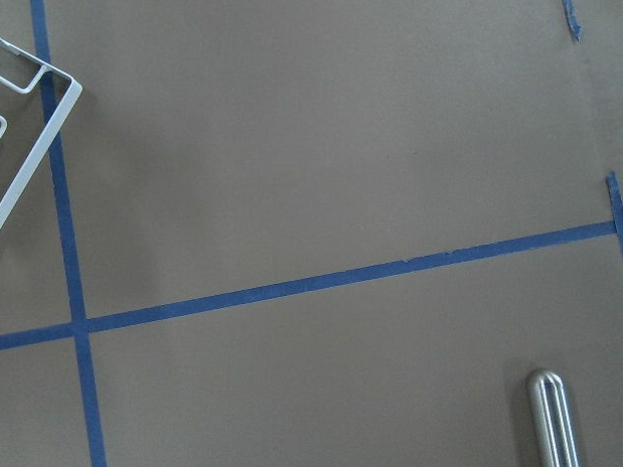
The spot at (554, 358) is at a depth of 13.3 in.
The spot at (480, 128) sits 13.9 in from the camera.
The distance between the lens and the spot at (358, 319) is 13.1 in.
